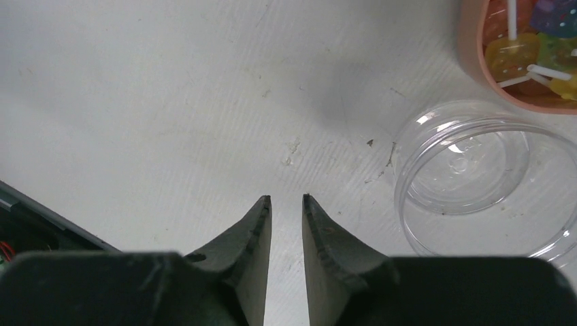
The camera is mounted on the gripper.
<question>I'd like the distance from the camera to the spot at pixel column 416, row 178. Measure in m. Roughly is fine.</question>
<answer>About 0.20 meters.</answer>
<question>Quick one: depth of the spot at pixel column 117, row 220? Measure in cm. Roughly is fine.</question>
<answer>About 29 centimeters.</answer>
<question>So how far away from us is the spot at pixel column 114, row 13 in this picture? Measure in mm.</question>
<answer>About 208 millimeters.</answer>
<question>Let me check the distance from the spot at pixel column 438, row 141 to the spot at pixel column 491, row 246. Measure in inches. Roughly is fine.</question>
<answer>About 3 inches.</answer>
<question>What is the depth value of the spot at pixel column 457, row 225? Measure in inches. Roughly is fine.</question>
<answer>About 8 inches.</answer>
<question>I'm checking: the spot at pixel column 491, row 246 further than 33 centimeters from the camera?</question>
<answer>No.</answer>
